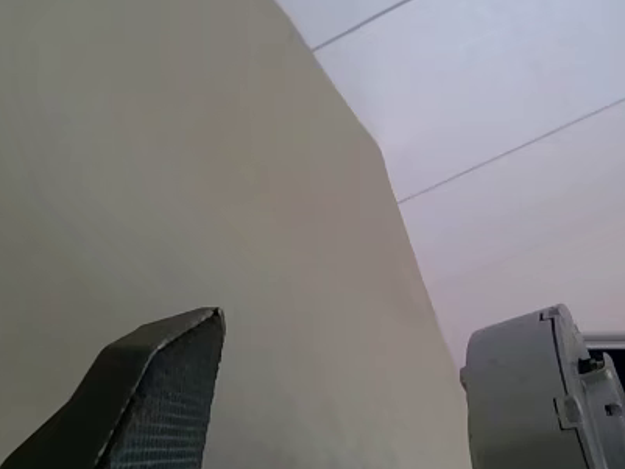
1. Depth estimate for the point at (x=538, y=24), please.
661 millimetres
2. In this image, which is closer: the point at (x=430, y=214) or the point at (x=591, y=55)?
the point at (x=591, y=55)
3. Where along the depth axis is the point at (x=473, y=97), counting from the camera?
722 millimetres
4. Estimate the distance between the camera and the point at (x=558, y=59).
696 millimetres
5. Which is at less depth: the point at (x=161, y=396) or the point at (x=557, y=94)?
the point at (x=161, y=396)
